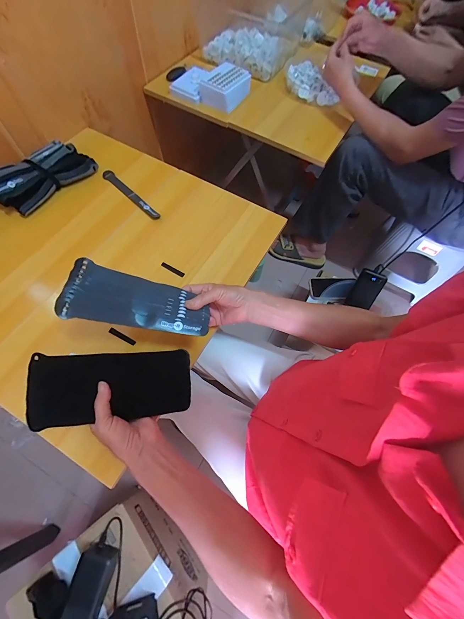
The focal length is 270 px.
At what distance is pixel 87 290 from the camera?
37.2cm

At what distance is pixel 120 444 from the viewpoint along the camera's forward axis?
32.2cm

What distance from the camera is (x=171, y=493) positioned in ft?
1.025

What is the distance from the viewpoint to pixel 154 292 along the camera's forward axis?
1.346 ft

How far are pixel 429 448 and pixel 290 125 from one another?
95.8 cm

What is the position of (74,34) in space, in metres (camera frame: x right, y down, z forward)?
(-0.358, -0.624, 0.611)

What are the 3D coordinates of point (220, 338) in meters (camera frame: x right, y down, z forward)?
(-0.023, 0.058, 0.546)

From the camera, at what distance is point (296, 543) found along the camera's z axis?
216 millimetres

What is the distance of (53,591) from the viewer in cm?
46.8

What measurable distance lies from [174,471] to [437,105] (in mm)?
1307

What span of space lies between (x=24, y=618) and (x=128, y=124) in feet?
3.767

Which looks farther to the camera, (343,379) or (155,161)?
(155,161)

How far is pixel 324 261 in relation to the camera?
1.155m

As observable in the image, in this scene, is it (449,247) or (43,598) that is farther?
(449,247)

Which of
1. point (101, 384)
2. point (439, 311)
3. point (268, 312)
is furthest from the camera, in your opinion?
point (268, 312)

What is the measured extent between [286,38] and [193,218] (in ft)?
2.760

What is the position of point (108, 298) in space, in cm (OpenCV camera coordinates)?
(-17.4, -1.6, 37.7)

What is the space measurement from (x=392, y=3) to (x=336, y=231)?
90.6 centimetres

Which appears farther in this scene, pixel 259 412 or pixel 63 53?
pixel 63 53

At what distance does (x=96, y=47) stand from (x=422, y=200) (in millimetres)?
938

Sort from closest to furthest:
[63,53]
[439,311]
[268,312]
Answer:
[439,311], [268,312], [63,53]

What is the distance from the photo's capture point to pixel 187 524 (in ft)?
0.994

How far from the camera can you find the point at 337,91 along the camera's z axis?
2.445ft
